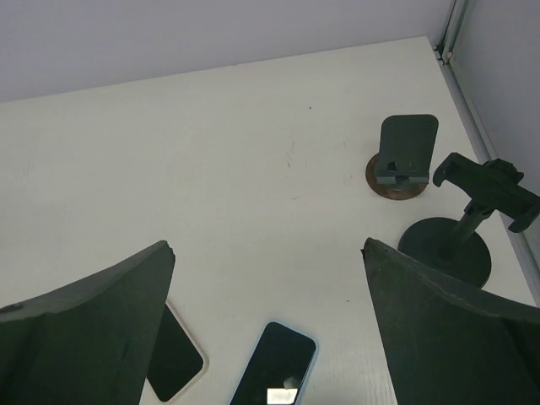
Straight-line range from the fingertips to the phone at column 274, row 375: 30.7 cm.
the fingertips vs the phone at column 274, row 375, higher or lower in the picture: Higher.
